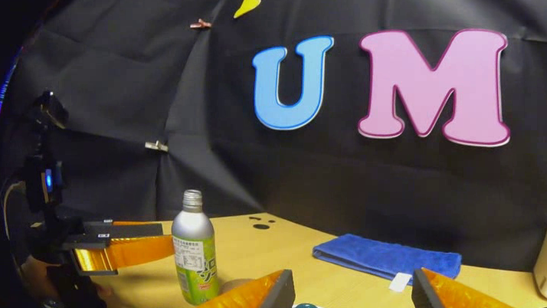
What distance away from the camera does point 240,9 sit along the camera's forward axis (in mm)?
1109

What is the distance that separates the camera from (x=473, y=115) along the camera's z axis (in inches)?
15.06

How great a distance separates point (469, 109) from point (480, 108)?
27mm

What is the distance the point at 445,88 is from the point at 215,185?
0.959 metres

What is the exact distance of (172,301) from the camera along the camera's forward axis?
31.3 centimetres

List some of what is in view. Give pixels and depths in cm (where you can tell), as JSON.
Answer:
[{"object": "bottle", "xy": [194, 257], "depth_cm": 30.1}, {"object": "coaster", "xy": [236, 284]}, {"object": "folded blue cloth", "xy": [386, 257], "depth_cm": 49.2}]

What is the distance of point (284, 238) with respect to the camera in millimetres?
691

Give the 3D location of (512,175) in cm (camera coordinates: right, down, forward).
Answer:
(48.1, 4.6, 32.4)

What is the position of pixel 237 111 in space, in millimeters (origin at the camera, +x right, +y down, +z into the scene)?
(-159, -197, 1010)

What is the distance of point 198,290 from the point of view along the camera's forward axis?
300 mm

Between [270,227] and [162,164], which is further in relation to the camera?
[162,164]

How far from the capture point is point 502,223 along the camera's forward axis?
0.343 metres

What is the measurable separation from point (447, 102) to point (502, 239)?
0.396 metres

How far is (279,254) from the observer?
571 millimetres

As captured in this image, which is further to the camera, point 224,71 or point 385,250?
point 224,71

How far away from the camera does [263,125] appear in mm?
884

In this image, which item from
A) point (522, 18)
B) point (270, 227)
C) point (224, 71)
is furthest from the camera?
point (224, 71)

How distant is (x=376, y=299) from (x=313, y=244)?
11.93 inches
